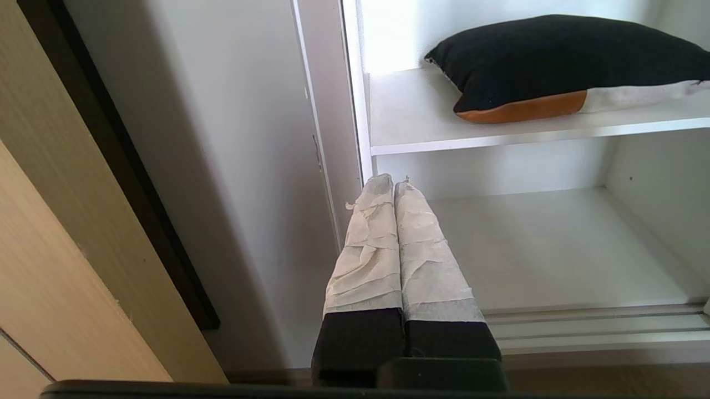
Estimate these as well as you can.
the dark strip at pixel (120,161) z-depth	40.5 centimeters
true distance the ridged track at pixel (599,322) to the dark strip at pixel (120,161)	100.3 centimeters
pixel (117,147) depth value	39.8 centimeters
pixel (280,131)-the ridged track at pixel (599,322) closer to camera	pixel (280,131)
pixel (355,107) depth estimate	36.9 centimeters
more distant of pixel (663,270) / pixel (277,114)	pixel (663,270)
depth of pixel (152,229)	46.6 centimeters
